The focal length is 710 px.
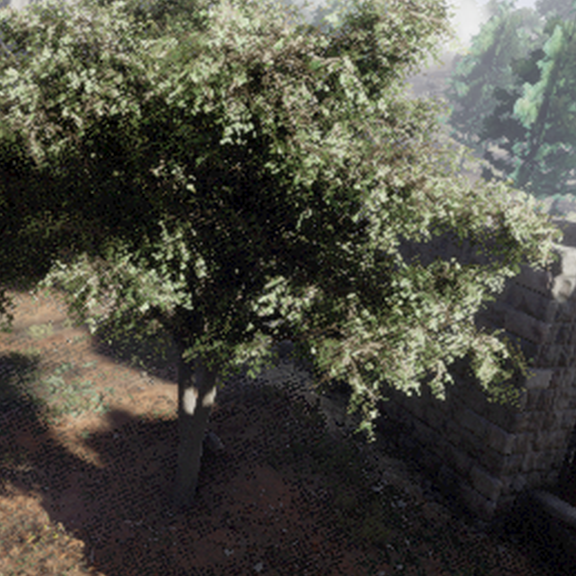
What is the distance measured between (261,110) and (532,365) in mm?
7956

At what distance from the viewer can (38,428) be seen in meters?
13.2

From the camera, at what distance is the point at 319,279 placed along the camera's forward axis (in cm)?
921

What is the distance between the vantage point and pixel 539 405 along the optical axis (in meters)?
13.3

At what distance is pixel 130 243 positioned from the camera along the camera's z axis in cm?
878

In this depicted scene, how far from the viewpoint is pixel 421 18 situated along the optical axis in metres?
8.24

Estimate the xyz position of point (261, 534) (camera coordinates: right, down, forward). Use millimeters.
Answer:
(-437, 3679, 11528)

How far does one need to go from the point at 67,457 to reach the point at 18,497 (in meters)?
1.23

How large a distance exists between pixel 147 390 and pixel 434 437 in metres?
5.85

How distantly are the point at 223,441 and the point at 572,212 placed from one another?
117 ft

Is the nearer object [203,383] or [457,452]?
[203,383]

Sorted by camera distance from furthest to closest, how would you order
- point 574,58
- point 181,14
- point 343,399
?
point 574,58
point 343,399
point 181,14

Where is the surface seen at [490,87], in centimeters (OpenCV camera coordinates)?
(1331, -1338, 4609)

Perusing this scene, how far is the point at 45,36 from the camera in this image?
8331mm

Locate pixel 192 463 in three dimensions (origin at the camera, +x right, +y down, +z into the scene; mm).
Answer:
(-1513, 2647, 11519)

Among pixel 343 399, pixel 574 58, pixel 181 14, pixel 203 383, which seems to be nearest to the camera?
pixel 181 14

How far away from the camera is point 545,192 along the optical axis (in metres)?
28.7

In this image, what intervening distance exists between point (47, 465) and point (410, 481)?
660cm

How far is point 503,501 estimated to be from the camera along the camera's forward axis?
44.9 ft

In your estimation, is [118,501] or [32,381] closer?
[118,501]

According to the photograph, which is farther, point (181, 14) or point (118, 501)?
point (118, 501)

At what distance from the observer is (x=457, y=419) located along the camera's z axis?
1403 centimetres

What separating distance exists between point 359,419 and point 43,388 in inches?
259
